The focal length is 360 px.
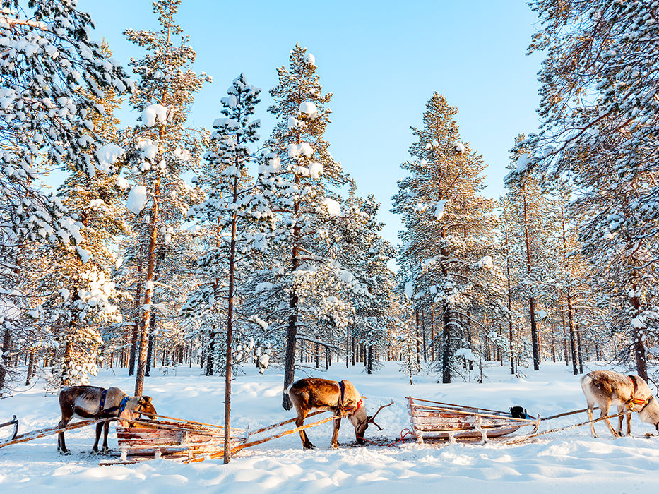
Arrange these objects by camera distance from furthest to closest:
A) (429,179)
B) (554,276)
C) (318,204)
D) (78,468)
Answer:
(554,276), (429,179), (318,204), (78,468)

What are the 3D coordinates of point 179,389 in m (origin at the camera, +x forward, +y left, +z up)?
(18.10, 7.78, -7.37)

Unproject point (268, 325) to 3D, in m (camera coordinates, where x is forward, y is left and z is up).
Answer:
(14.61, 2.55, -3.24)

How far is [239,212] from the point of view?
8993 millimetres

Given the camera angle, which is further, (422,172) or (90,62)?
(422,172)

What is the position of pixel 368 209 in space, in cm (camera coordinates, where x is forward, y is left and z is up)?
(2018, -215, 209)

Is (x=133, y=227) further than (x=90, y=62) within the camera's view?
Yes

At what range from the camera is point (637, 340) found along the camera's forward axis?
1455cm

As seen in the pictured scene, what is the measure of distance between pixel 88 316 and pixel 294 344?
9.18 meters

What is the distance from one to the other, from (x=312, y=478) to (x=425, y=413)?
4.03 m

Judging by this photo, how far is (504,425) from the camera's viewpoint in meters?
9.59

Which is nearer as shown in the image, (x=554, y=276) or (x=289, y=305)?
(x=289, y=305)

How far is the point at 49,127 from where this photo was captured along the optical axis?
23.0 ft

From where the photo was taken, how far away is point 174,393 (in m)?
17.0

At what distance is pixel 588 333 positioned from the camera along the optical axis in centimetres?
3428

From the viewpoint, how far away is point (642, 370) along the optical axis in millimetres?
14375

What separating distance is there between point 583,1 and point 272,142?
8.77 metres

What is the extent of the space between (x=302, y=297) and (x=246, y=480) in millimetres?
9471

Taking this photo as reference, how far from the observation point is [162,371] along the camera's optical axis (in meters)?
34.9

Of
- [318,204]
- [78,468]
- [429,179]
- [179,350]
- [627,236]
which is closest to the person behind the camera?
[78,468]

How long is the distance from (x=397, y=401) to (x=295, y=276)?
7058 mm

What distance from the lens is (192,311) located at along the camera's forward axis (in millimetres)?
11078

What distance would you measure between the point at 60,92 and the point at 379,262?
27.3 meters
